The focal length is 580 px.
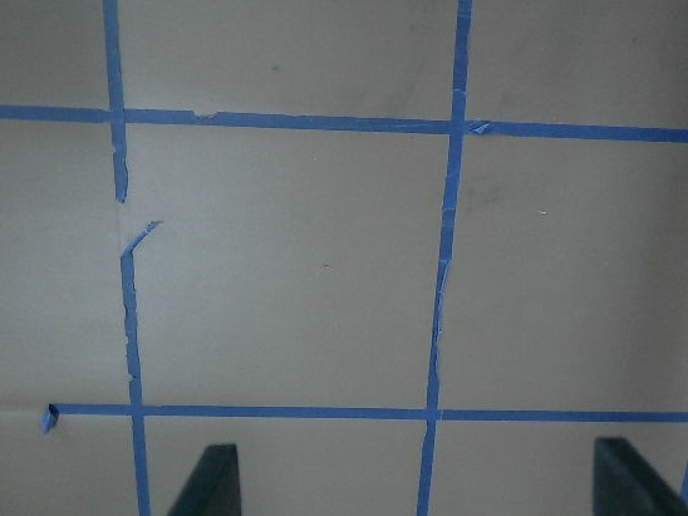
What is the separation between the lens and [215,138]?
0.42 m

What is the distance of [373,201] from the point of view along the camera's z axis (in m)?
0.44

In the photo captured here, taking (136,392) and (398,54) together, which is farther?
(136,392)

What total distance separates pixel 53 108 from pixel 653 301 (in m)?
0.48

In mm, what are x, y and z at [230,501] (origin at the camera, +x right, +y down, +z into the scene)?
(-26, 57, 139)

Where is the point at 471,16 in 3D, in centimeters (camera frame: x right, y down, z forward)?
(8.8, -16.8, 39.8)

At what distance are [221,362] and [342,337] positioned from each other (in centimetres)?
10.0

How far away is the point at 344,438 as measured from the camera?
0.50 meters

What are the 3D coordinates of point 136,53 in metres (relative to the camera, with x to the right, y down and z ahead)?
(-0.144, -0.142, 0.406)

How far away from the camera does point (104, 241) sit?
44.8 centimetres

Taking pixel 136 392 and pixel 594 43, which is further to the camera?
pixel 136 392

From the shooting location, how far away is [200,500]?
0.12 metres

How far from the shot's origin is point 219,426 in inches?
19.54

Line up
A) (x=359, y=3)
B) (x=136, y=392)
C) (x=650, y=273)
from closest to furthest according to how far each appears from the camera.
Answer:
(x=359, y=3) < (x=650, y=273) < (x=136, y=392)

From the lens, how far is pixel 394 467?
20.05 inches

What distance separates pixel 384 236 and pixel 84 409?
286 millimetres

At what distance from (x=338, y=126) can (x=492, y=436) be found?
0.960ft

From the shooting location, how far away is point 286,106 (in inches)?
16.42

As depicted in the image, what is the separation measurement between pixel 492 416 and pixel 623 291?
14.9cm

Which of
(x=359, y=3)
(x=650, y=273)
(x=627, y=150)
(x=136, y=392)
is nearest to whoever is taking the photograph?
(x=359, y=3)

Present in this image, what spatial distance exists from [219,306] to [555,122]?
0.29 metres

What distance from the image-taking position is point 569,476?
20.19 inches
